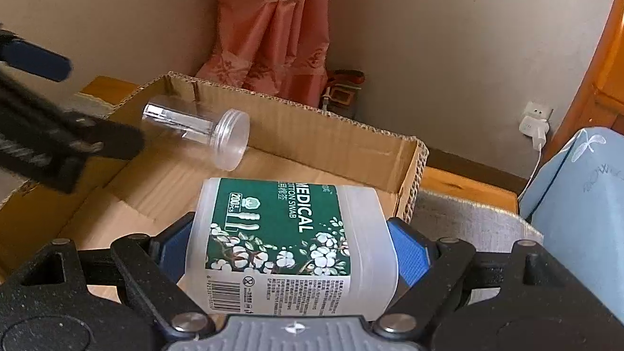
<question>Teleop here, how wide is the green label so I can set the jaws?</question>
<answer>Approx. 48 mm</answer>
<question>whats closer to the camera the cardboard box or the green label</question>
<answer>The green label</answer>
